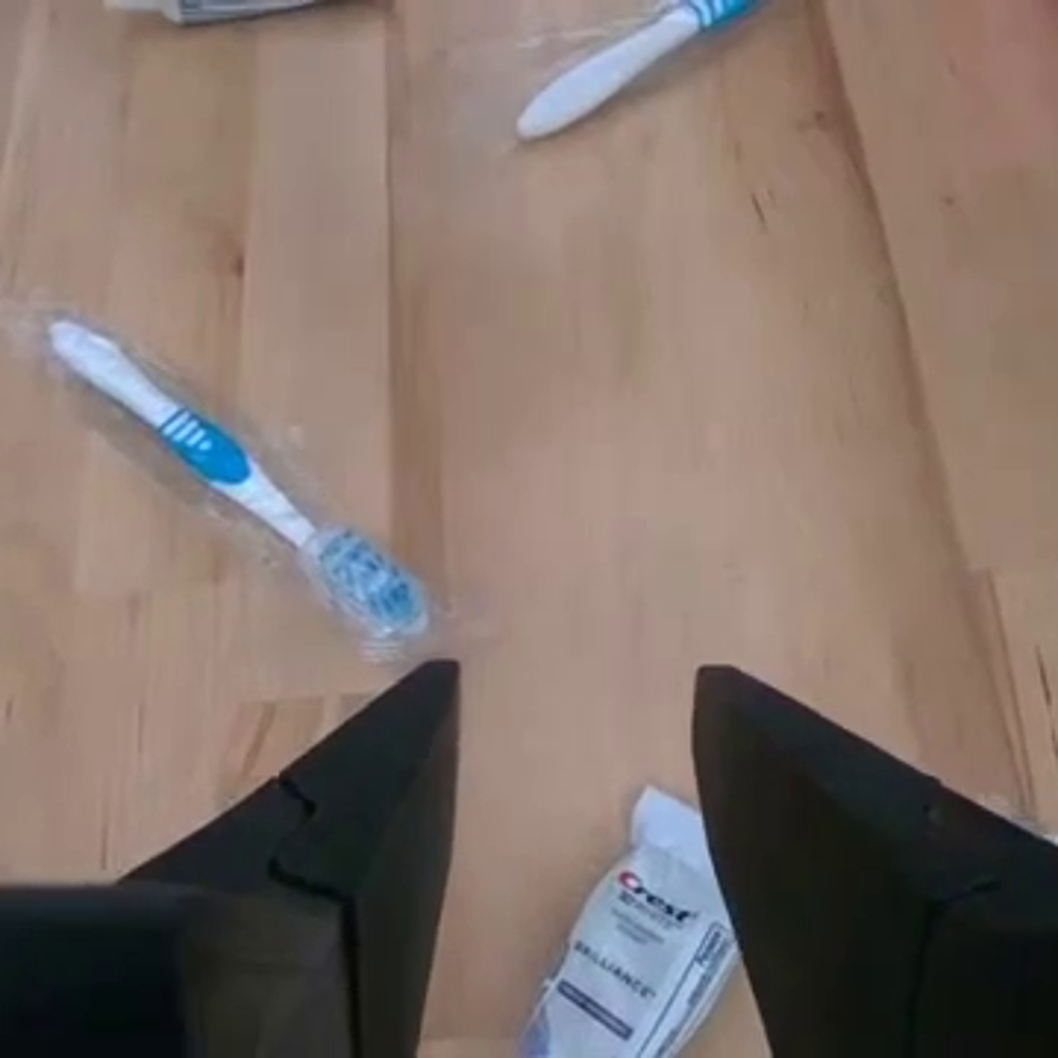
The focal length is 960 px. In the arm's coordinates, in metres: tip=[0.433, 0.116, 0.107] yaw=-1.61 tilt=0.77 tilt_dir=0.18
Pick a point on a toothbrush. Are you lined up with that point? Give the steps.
Toothbrush: at (374, 589)
Where the gripper would land if lowered vertically: (657, 807)
Gap right in the picture: about -0.064 m
Gap up in the picture: about 0.051 m
Picture right, in the arm's axes = (cos(yaw), sin(yaw)) = (cos(-1.61), sin(-1.61)) = (-0.039, -0.999)
Picture up, in the arm's axes = (-sin(yaw), cos(yaw)) = (0.999, -0.039)
Move = gap right * picture right + gap up * picture up = -0.064 * (-0.039, -0.999) + 0.051 * (0.999, -0.039) = (0.053, 0.062) m
Goal = tip + move = (0.433, 0.116) + (0.053, 0.062) = (0.486, 0.178) m
Distance to move = sqrt(0.053^2 + 0.062^2) = 0.082 m
Lined up (within 0.02 m)? 0.082 >= 0.02, so no
